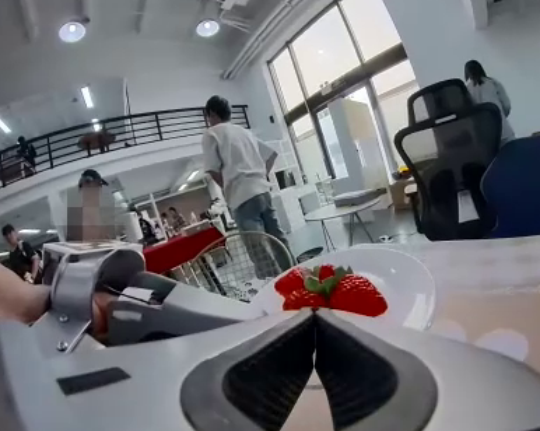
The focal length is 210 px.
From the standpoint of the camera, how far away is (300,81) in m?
4.575

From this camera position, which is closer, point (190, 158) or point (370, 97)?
point (370, 97)

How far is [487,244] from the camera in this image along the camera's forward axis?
290mm

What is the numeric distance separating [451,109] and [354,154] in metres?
2.286

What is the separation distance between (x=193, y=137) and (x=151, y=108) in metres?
1.345

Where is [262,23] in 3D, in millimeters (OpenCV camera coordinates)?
(-400, -4497, 3939)

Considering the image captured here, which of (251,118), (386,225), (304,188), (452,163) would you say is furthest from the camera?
(251,118)

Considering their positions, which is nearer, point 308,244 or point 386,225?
point 386,225

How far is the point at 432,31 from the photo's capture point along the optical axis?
1854 millimetres

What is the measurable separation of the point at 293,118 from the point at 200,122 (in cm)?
245.5

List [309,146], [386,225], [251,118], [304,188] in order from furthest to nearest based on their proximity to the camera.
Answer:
[251,118] → [309,146] → [304,188] → [386,225]

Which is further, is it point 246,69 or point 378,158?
point 246,69

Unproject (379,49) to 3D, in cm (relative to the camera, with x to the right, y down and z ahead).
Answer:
(190.6, -312.4, 290.2)

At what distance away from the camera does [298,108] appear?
4.873 m

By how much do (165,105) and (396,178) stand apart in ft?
18.598

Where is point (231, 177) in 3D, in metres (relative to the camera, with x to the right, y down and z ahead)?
(-0.257, -0.251, 1.395)

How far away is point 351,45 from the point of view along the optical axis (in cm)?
328.3

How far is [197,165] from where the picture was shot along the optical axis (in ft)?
20.111

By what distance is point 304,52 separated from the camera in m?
4.228

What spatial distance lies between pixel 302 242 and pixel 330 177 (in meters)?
2.243

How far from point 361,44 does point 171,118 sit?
15.491ft

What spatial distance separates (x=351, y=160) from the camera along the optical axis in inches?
113.27

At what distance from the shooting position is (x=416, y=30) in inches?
80.28
